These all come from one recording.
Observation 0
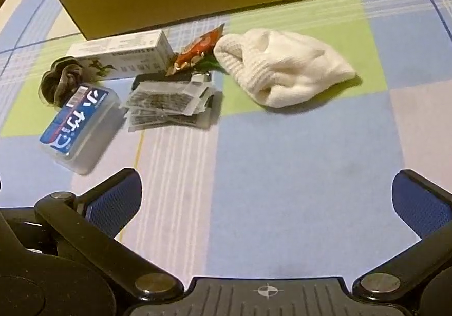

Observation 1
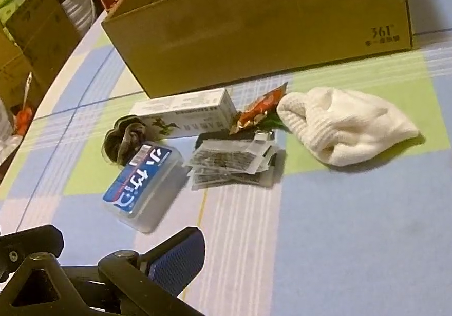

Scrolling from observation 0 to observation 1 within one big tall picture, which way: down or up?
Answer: up
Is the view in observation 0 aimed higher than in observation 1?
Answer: no
